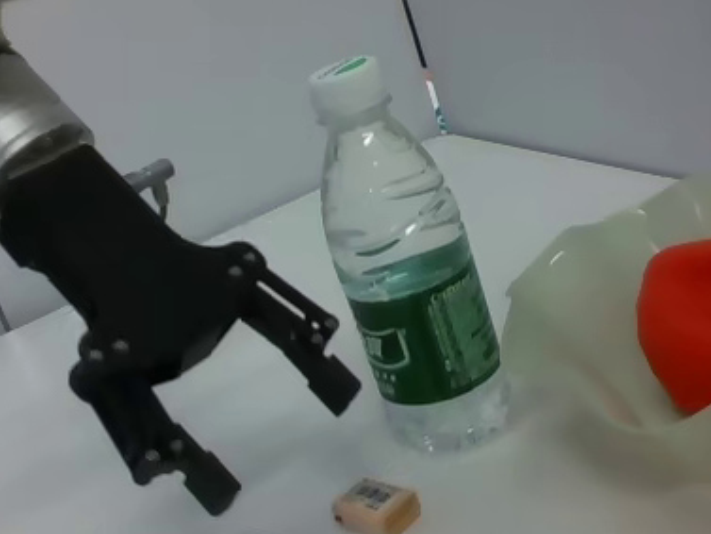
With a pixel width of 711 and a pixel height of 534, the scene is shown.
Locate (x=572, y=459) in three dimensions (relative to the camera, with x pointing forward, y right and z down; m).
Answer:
(0.487, 0.091, 0.081)

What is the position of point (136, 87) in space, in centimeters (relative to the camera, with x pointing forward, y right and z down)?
(88.8, -17.1, -14.0)

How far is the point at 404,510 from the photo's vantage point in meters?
0.475

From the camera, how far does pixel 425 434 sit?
521 mm

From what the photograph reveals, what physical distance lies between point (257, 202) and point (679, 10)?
0.405 metres

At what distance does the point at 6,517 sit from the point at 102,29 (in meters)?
0.412

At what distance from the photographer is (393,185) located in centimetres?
47.5

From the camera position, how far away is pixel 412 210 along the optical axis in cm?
47.7

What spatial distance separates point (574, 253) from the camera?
21.41 inches

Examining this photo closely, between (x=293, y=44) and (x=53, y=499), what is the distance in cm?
46.2

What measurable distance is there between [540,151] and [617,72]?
5.53 inches

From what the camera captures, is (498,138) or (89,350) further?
(498,138)

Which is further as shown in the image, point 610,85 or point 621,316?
point 610,85

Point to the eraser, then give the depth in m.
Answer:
(376, 508), 0.475 m

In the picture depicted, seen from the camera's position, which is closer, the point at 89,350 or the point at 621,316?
the point at 89,350

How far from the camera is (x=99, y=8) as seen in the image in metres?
0.861

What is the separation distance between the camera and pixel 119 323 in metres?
0.399

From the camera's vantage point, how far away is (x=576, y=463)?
1.590ft
